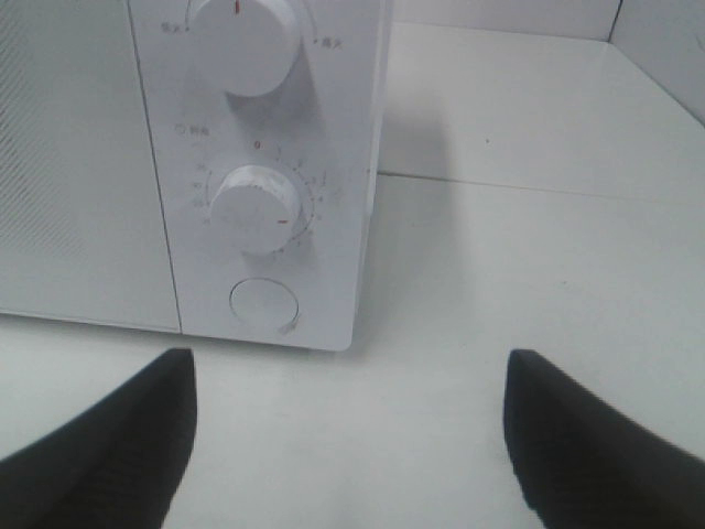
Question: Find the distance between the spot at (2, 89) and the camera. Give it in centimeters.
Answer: 23.3

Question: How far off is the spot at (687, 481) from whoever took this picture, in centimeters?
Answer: 7.2

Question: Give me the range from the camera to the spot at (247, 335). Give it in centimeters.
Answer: 29.7

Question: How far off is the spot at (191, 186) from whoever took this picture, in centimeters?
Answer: 24.8

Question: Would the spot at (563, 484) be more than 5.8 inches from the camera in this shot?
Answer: No

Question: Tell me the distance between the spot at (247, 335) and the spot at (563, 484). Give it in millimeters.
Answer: 223

